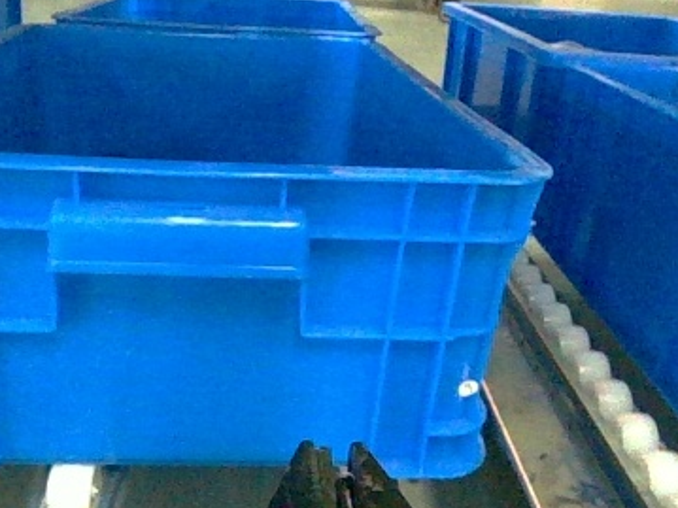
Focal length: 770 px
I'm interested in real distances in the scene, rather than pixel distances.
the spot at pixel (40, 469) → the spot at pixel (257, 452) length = 4.4 inches
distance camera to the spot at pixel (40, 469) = 14.5 inches
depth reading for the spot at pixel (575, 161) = 25.8 inches
